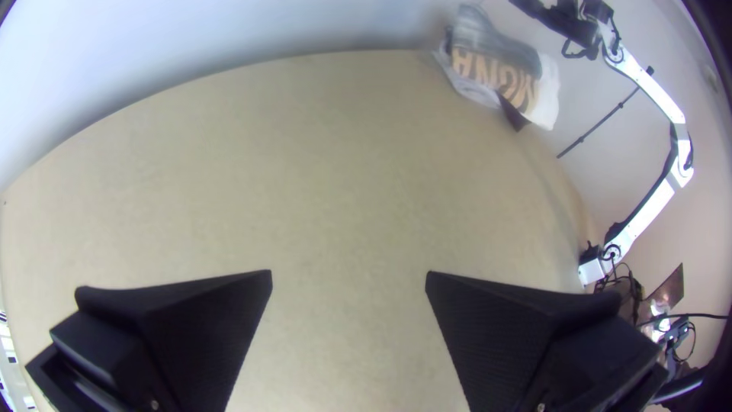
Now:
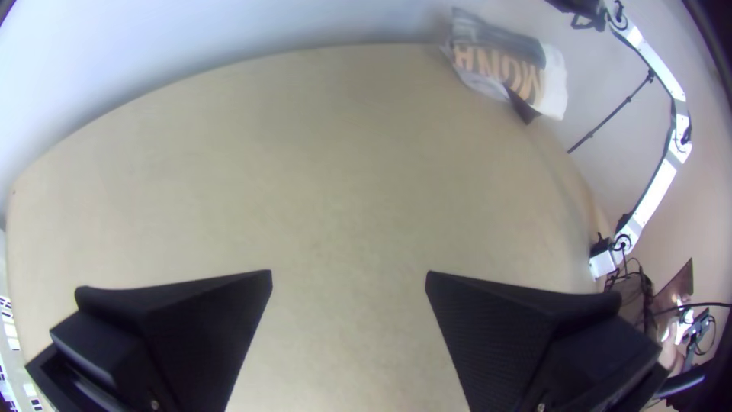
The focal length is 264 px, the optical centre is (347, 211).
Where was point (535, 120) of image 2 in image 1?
[525, 128]
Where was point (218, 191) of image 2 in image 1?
[213, 200]
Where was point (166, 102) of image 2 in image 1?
[160, 107]
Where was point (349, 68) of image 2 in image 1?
[343, 75]
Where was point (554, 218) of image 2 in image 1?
[544, 225]
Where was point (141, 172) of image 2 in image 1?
[135, 179]
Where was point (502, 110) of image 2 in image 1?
[493, 117]
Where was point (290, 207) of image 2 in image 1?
[285, 217]
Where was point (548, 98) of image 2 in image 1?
[540, 107]
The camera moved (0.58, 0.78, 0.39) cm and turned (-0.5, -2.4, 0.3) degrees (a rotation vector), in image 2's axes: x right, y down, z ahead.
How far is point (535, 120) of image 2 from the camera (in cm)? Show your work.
Match in image 1: (525, 128)
Lens distortion: too large to triangulate
Estimated depth ≈ 57.1 cm
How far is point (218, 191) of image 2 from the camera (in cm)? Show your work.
Match in image 1: (213, 200)
Lens distortion: too large to triangulate
Estimated depth ≈ 24.8 cm
